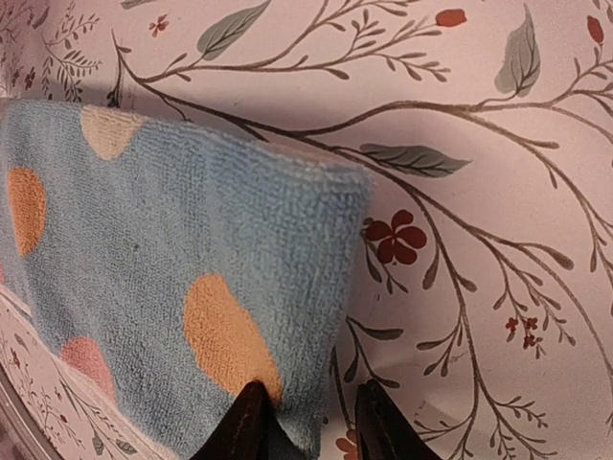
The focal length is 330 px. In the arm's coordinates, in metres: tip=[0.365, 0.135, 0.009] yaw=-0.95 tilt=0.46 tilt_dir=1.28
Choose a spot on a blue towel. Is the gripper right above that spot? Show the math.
Blue towel: at (177, 254)
Where the gripper would land: (312, 394)
Error right in the image ≈ -0.043 m
Error up in the image ≈ 0.044 m
Image right, in the arm's axes = (cos(yaw), sin(yaw)) = (cos(-0.95), sin(-0.95)) = (0.582, -0.813)
Image up, in the arm's axes = (-sin(yaw), cos(yaw)) = (0.813, 0.582)
Move = error right · image right + error up · image up = -0.043 · (0.582, -0.813) + 0.044 · (0.813, 0.582) = (0.011, 0.061) m
Target = tip + move = (0.365, 0.135) + (0.011, 0.061) = (0.376, 0.196) m
Distance to move = √(0.011² + 0.061²) = 0.062 m
Lined up (within 0.02 m)? 0.062 ≥ 0.02, so no
